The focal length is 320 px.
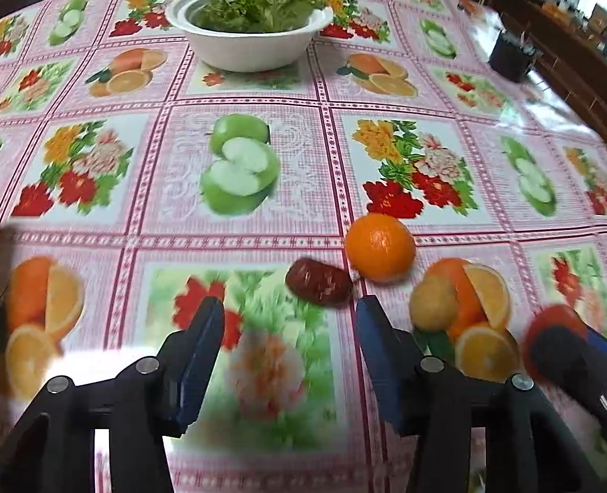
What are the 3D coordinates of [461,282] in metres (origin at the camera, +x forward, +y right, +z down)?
(0.172, 0.093, 0.022)

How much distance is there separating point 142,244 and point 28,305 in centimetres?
8.3

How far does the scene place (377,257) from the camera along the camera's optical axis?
14.7cm

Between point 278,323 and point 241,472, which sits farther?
point 278,323

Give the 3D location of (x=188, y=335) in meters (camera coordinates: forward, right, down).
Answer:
(0.094, -0.036, 0.029)

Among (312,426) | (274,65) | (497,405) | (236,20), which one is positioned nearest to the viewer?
(497,405)

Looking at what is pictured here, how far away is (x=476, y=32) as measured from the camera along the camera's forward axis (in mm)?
368

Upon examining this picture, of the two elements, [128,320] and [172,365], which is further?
[128,320]

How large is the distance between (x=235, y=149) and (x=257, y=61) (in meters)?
0.090

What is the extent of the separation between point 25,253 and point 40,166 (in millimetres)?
77

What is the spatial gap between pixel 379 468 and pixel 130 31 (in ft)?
1.440

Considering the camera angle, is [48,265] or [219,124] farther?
[219,124]

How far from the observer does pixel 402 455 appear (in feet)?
0.402

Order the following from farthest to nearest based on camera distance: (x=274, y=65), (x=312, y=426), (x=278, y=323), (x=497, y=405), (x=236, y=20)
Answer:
(x=274, y=65), (x=236, y=20), (x=278, y=323), (x=312, y=426), (x=497, y=405)

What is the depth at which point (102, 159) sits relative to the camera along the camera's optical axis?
7.29 inches

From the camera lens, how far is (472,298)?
0.550 feet

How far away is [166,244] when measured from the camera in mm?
163

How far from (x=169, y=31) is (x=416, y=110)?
0.896ft

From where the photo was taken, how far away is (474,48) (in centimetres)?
35.2

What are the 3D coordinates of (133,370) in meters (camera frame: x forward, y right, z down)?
(0.075, -0.046, 0.035)

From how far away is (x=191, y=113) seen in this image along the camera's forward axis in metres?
0.214

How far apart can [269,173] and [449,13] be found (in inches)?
17.29

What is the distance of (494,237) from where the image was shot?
0.630 feet
